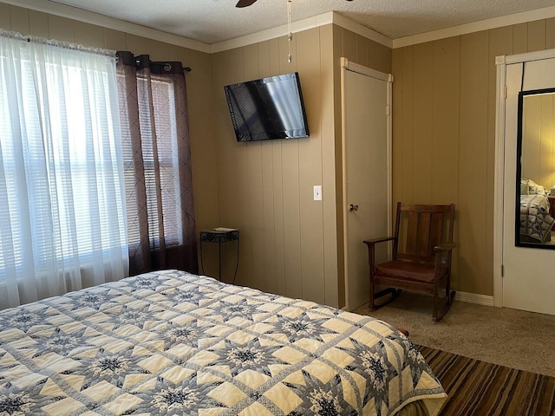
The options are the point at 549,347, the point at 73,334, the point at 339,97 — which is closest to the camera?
the point at 73,334

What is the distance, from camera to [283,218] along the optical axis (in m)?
3.83

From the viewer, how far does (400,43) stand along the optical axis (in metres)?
4.10

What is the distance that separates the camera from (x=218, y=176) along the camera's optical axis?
424 centimetres

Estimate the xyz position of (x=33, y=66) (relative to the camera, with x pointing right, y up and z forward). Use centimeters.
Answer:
(-156, 91, 280)

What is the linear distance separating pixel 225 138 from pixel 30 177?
177cm

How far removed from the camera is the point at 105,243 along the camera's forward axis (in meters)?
3.23

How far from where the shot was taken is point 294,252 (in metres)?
3.78

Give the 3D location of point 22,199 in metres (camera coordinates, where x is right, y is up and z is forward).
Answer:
(-1.61, 0.05, 2.77)

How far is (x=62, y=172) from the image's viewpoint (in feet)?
9.70

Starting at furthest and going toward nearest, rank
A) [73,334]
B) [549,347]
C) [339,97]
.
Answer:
1. [339,97]
2. [549,347]
3. [73,334]

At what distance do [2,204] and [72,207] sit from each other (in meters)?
0.42

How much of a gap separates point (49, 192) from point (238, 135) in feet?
5.43

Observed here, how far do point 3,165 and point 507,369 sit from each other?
3346mm

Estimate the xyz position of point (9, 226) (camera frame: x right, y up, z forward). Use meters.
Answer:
(-1.67, -0.12, 2.72)

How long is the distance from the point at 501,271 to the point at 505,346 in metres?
0.92

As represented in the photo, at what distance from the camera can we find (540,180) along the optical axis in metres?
3.50

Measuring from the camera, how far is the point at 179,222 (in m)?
3.75

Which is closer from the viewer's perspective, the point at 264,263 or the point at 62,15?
the point at 62,15

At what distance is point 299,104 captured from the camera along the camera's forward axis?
11.4 ft

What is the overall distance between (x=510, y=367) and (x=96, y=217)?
292 cm

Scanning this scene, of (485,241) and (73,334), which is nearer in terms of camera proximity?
(73,334)

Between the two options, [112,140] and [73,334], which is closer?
[73,334]
